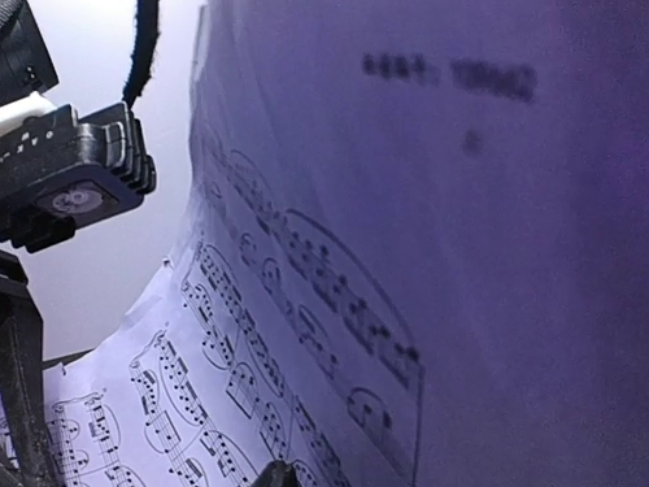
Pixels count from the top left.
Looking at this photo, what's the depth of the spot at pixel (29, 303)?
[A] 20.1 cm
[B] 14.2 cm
[B] 14.2 cm

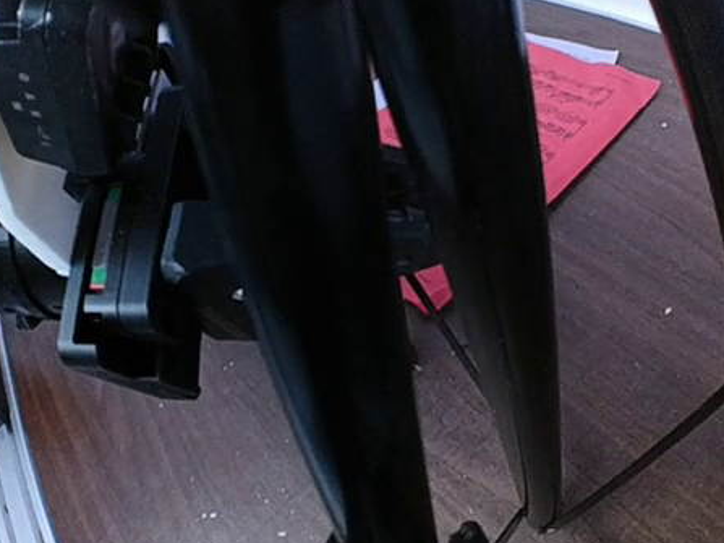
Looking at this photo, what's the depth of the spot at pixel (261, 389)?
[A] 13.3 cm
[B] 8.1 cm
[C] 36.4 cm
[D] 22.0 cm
[C] 36.4 cm

